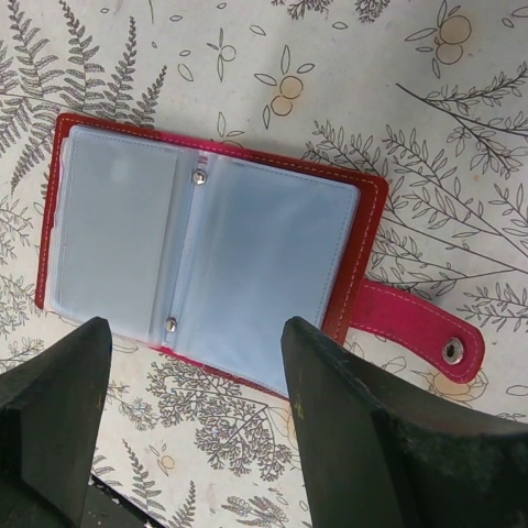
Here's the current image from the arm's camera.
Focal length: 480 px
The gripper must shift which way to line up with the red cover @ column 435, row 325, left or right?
right
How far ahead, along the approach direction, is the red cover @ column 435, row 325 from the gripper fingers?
approx. 0.7 in
